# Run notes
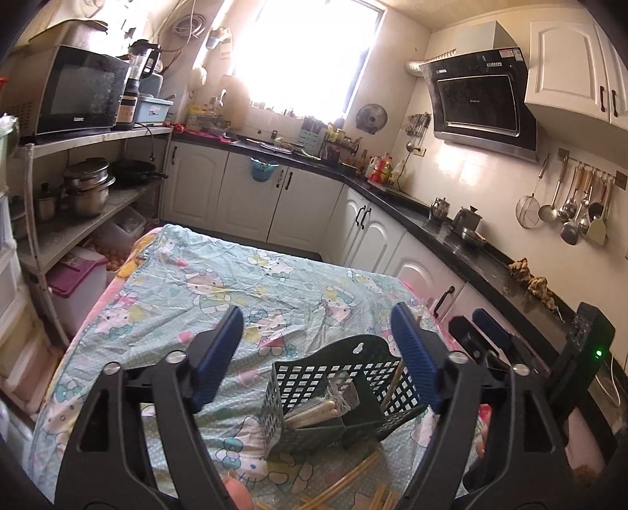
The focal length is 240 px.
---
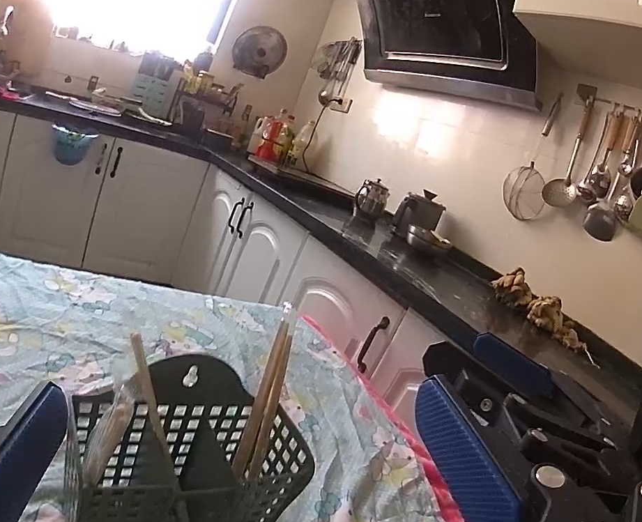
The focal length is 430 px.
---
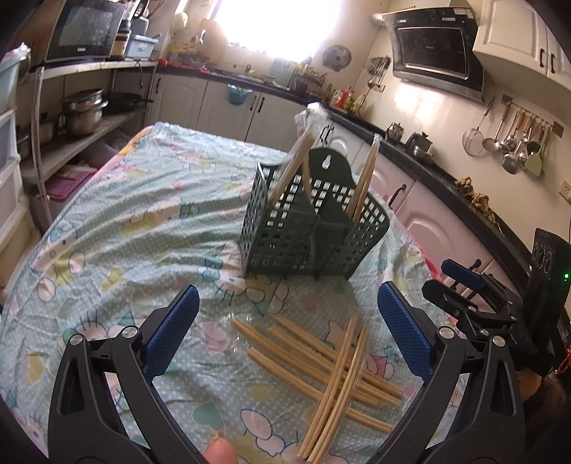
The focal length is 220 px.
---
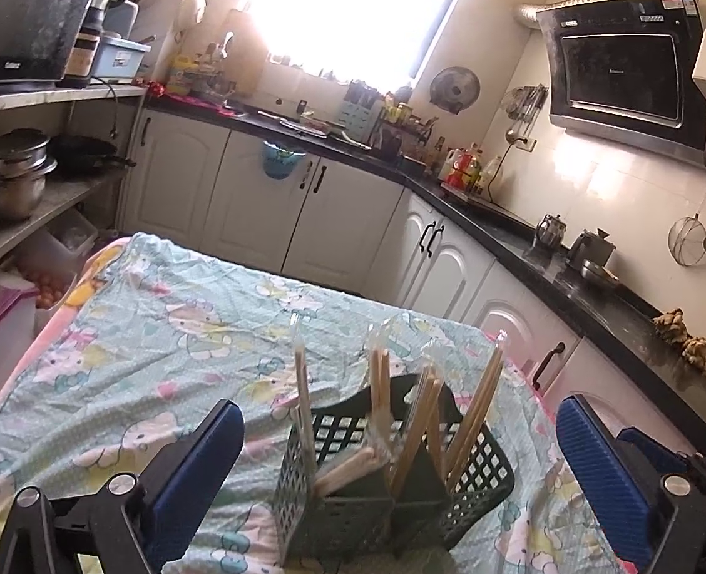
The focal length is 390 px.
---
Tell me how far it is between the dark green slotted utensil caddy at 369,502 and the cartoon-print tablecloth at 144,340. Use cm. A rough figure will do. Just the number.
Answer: 34
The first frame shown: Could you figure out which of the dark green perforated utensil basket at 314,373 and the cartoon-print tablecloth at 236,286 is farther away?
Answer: cartoon-print tablecloth
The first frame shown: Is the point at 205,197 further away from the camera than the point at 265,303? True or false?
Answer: True
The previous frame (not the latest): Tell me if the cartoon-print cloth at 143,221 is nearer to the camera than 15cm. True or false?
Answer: False
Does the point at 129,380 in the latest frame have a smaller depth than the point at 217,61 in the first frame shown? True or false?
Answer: True
